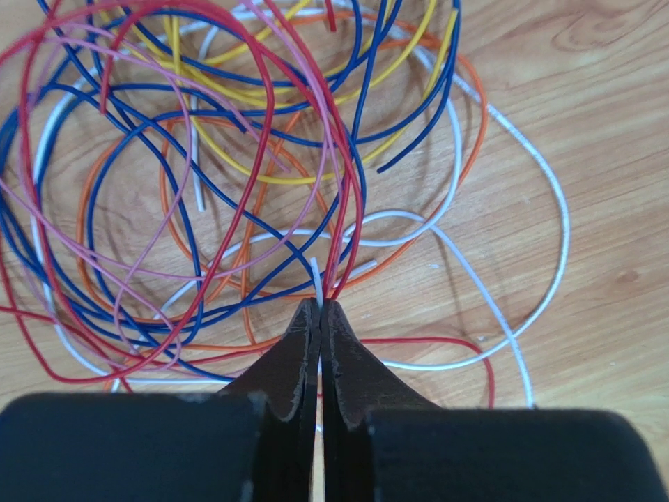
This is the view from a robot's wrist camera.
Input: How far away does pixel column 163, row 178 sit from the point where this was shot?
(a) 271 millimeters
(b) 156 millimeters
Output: b
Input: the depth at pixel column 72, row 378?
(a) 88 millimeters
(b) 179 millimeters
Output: b
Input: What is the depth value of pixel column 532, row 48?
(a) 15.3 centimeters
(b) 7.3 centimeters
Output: a
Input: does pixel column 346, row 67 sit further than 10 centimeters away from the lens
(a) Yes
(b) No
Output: a
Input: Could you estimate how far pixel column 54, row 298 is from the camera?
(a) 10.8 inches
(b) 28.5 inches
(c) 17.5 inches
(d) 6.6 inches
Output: d
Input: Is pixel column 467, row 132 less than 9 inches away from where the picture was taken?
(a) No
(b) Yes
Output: b
